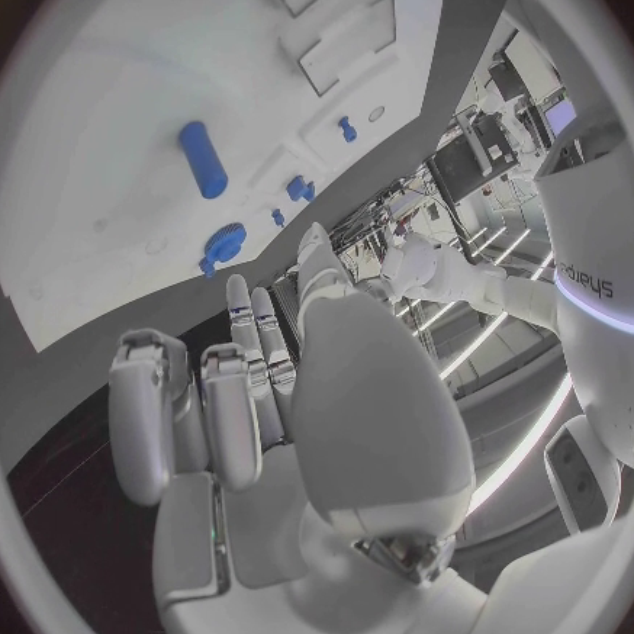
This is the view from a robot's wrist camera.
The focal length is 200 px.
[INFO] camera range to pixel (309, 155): 0.196 m
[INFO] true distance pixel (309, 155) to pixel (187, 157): 0.149 m
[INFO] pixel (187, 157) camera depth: 0.084 m
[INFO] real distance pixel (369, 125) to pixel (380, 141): 0.079 m
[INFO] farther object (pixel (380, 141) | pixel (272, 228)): pixel (272, 228)
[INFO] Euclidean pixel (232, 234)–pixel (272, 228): 0.116 m
